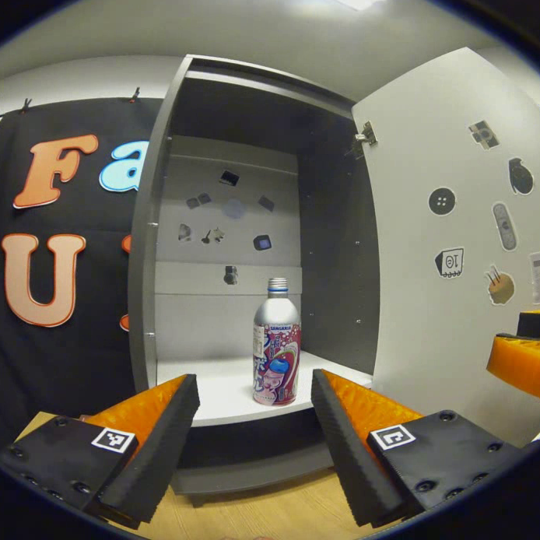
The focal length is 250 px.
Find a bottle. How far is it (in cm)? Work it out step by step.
Position in the image: (278, 319)
Edge pixels: (254, 341), (300, 341)
Size in pixels = 300 − 254 = 46 px
Actual size ≈ 5.7 cm
Distance = focal length × actual size / size in pixels = 250 × 5.7 / 46 = 31.0 cm
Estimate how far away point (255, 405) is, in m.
0.280
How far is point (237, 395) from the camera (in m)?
0.315
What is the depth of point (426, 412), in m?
0.218
